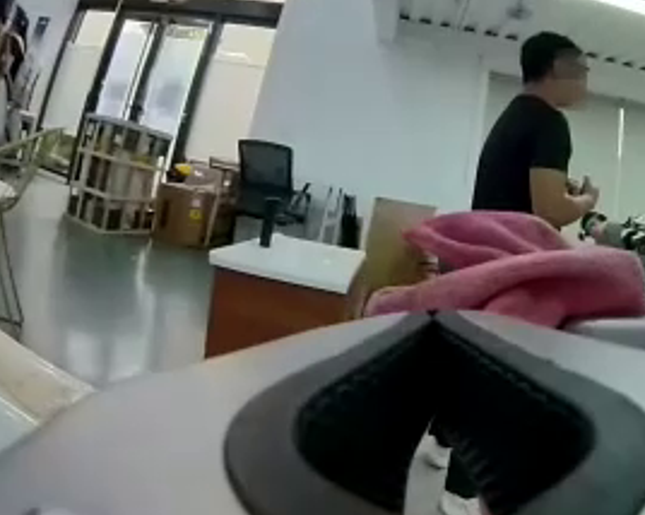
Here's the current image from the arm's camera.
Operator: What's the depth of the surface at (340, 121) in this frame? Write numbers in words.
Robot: Three hundred fifty centimetres
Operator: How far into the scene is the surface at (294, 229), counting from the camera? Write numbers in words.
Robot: Three hundred twenty-eight centimetres
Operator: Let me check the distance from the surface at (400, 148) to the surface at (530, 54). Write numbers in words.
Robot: Two hundred fifty-two centimetres
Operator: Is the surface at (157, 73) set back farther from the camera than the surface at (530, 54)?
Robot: Yes
